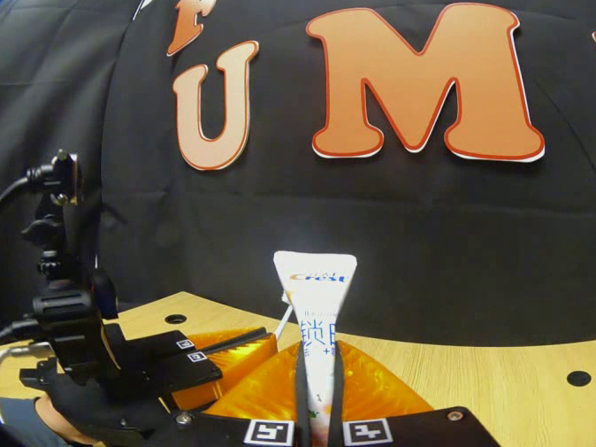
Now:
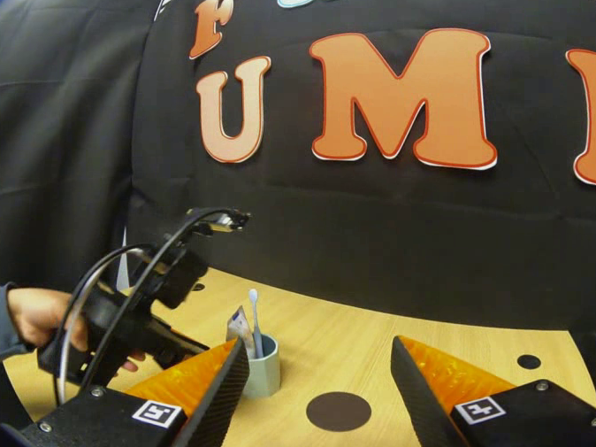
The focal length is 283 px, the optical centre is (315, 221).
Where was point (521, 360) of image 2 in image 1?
[570, 378]
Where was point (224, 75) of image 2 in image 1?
[204, 68]
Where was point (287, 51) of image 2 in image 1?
[279, 35]
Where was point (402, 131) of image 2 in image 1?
[429, 117]
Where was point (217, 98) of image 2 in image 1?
[195, 95]
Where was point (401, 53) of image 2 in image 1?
[419, 28]
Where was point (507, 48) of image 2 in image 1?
[534, 25]
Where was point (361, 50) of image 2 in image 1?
[370, 26]
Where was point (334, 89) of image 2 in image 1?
[339, 71]
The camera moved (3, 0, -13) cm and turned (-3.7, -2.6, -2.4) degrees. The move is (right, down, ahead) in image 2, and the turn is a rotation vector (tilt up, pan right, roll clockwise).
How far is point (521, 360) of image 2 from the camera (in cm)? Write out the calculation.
Match in image 1: (570, 378)
Lens distortion: too large to triangulate
Estimated depth ≈ 35.8 cm
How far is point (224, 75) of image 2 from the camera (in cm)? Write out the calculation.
Match in image 1: (204, 68)
Lens distortion: too large to triangulate
Estimated depth ≈ 65.2 cm
